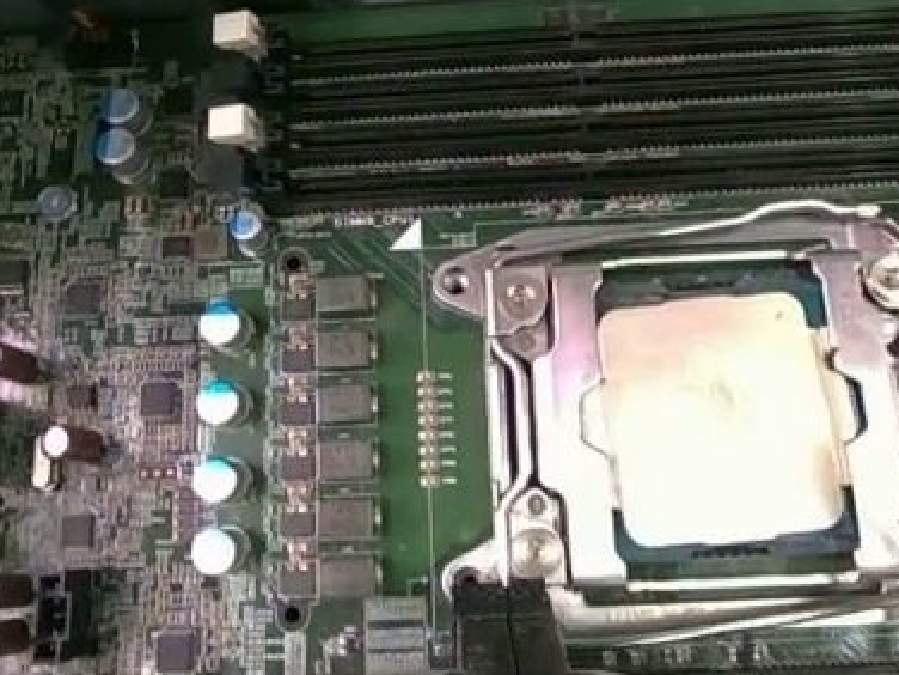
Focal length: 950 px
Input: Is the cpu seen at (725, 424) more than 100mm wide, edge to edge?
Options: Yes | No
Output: No
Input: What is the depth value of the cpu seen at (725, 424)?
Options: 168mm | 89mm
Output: 168mm
